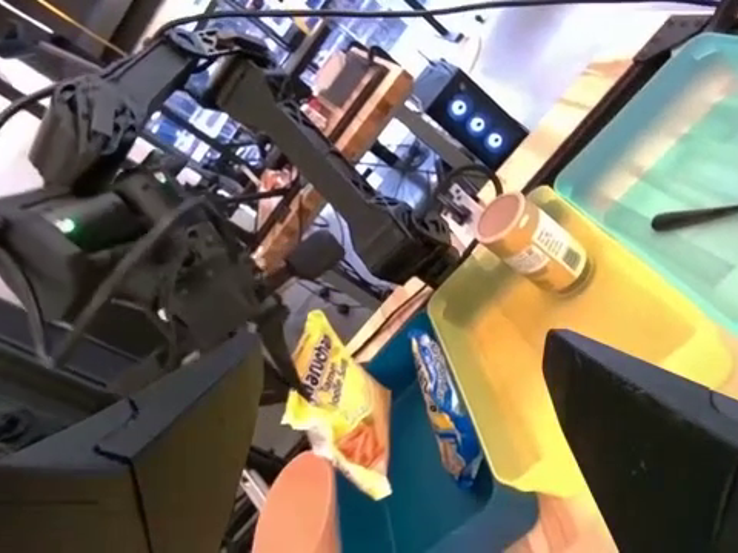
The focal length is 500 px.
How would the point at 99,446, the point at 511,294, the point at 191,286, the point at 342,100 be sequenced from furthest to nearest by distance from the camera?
the point at 342,100
the point at 511,294
the point at 191,286
the point at 99,446

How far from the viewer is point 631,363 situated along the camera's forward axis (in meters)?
0.09

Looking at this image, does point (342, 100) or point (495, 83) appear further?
point (495, 83)

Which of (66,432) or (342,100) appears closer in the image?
(66,432)

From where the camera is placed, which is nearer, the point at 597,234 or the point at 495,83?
the point at 597,234

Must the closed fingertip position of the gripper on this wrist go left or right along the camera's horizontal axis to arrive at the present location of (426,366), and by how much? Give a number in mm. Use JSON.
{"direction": "right", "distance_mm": 45}

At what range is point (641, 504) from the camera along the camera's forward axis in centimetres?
8.0

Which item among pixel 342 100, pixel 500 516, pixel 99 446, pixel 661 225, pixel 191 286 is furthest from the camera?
pixel 342 100

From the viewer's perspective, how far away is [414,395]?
0.62m

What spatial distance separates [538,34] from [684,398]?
123.46 inches

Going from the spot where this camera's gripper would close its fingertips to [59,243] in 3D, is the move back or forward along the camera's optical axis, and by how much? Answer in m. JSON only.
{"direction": "forward", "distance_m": 0.165}

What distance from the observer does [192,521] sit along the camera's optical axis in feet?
0.24

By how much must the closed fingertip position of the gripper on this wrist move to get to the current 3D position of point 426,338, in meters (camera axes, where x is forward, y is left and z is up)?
(0.401, -0.048, -0.045)

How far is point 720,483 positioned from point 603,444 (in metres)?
0.03

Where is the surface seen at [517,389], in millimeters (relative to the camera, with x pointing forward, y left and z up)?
(494, -146, -111)

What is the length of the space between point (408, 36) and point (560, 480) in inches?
141.85

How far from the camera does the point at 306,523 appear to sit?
0.58m

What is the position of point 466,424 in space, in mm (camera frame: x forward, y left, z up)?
(434, -85, -128)

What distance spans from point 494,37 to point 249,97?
317.7 centimetres

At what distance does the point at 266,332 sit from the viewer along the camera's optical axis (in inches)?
14.19

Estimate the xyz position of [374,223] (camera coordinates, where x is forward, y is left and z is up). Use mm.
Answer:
(545, -6, 58)

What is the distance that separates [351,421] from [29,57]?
2127 mm

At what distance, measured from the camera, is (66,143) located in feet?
1.07

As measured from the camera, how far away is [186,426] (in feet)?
0.23

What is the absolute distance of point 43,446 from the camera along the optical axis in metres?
0.06

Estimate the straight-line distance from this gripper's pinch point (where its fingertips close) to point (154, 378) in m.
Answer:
0.28

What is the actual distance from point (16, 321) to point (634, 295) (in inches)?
132.49
